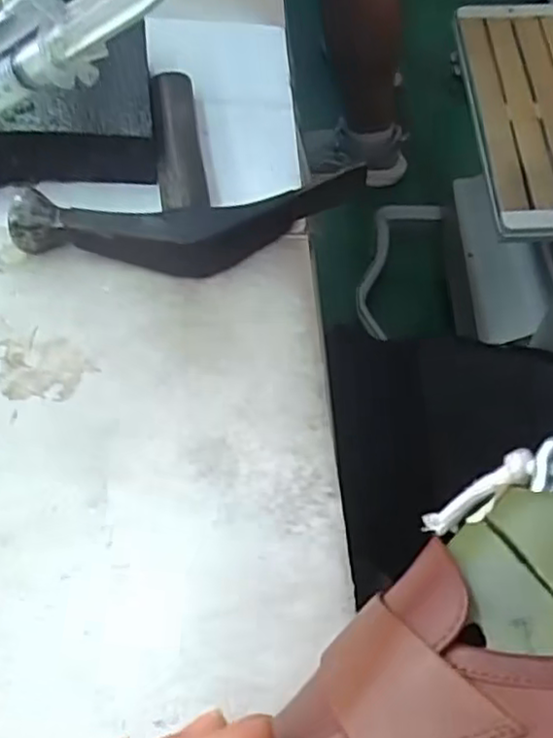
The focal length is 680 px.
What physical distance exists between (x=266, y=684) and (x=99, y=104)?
0.910 feet

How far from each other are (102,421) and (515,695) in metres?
0.194

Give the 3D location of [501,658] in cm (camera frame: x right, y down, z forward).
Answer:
(5.2, 6.7, 15.6)

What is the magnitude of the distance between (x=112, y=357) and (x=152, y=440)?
46mm

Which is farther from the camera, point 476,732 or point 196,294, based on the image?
point 196,294

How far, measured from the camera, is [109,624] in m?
0.247

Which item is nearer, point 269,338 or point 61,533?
point 61,533

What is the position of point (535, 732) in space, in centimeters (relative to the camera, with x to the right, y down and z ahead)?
(5.5, 7.7, 14.4)

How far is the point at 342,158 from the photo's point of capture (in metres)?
1.370

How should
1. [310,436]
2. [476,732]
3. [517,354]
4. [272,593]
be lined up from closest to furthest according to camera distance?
[476,732] → [272,593] → [310,436] → [517,354]

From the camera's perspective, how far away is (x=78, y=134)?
0.335 m

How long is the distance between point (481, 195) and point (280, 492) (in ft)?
2.974

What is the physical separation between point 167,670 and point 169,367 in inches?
4.89

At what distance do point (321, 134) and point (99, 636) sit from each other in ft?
4.190

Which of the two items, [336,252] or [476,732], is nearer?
[476,732]

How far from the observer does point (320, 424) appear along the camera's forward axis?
0.290 meters

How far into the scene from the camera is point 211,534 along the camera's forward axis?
26.4cm

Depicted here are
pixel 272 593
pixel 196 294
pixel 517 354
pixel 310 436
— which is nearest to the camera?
pixel 272 593

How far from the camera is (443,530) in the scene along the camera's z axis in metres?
0.227

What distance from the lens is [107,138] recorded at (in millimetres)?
335

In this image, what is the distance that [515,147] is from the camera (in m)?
0.789

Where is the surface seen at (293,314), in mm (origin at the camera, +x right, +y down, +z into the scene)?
(8, -25, 320)

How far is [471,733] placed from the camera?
145 mm
